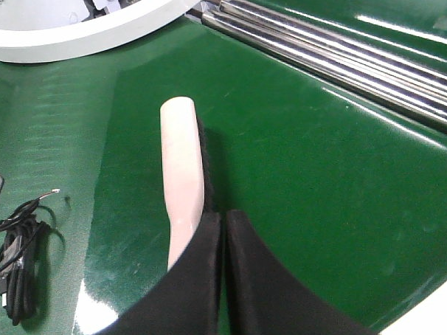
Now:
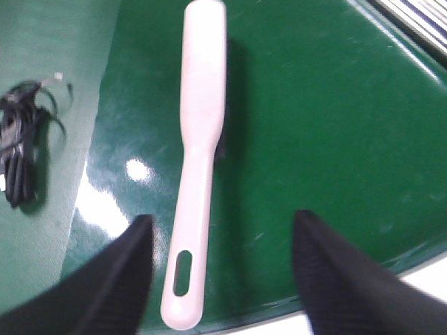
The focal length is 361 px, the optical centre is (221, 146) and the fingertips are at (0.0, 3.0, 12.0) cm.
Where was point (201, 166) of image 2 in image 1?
[187, 234]
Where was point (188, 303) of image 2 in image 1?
out of view
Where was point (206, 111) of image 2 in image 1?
[187, 186]
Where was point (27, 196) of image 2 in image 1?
[28, 309]
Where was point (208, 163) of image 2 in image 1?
[193, 231]
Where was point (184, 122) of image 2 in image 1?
[168, 200]
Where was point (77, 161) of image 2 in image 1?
[77, 267]
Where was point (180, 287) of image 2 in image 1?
out of view
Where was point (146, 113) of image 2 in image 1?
[138, 207]
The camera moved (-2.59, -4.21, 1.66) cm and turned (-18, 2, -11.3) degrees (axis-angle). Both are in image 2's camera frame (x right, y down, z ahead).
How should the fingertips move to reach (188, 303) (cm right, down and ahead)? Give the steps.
In image 1: out of view, so can't triangulate
Estimated depth ≈ 21.6 cm
Right of the camera = (x - centre x) · depth / focal length = (188 - 221) · 21.6 / 361 = -2.0 cm
Down from the camera = (y - centre y) · depth / focal length = (303 - 146) · 21.6 / 361 = 9.4 cm
From the fingertips = (right, down, depth) - fingertips = (-2.0, 9.4, 21.6) - (0.0, 3.0, 12.0) = (-2.0, 6.4, 9.6) cm
Between the fingers? no
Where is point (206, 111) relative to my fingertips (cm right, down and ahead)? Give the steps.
In image 1: (187, 186)
Lens distortion: small
Corrected for the turn = (187, 186) rotated by (18, -2, 11.3) degrees = (178, 63)
Disparity in y = 63 - 111 = -48 px
Pixels from centre = 63 - 146 = -83 px
Depth = (focal length · move down - pixels from centre · move ahead) / disparity = (361 · (-4.21) - (-83) · 1.66) / (-48) = (-1519.81 - (-137.78)) / (-48) = -1382.03 / (-48) = 28.8 cm
Right of the camera = (x - centre x) · depth / focal length = (206 - 221) · 28.8 / 361 = -1.2 cm
Down from the camera = (y - centre y) · depth / focal length = (111 - 146) · 28.8 / 361 = -2.8 cm
From the fingertips = (right, down, depth) - fingertips = (-1.2, -2.8, 28.8) - (0.0, 3.0, 12.0) = (-1.2, -5.8, 16.8) cm
Between the fingers? no
